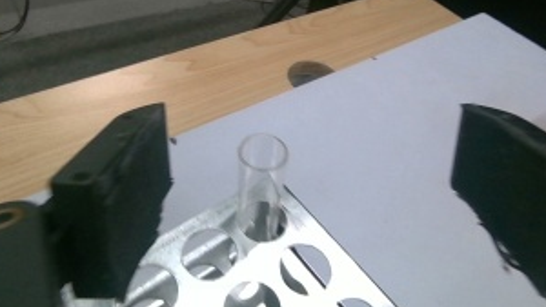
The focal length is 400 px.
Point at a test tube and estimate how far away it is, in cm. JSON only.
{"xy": [261, 148], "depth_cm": 12.7}
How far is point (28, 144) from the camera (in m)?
0.26
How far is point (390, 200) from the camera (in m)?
0.25
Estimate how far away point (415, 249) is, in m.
0.23
